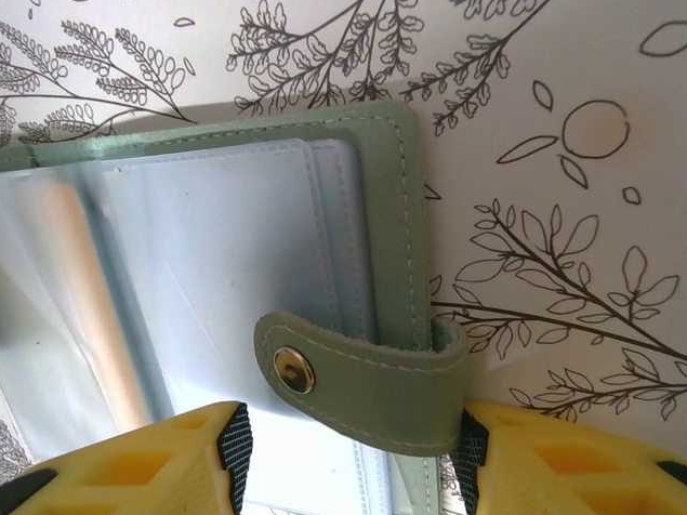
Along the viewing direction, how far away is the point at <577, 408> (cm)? Estimated at 8.0 cm.
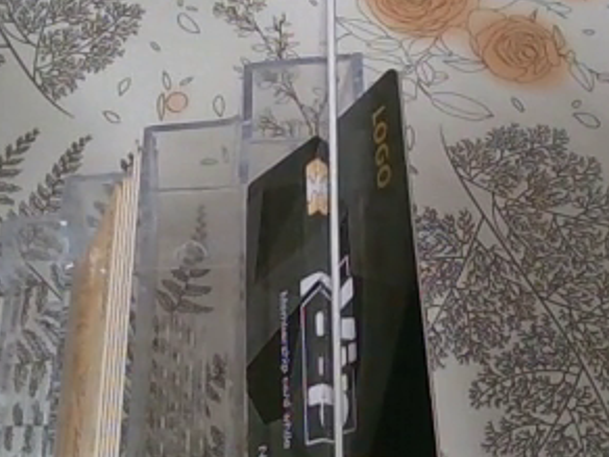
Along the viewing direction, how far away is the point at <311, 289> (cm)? Estimated at 14.5 cm.
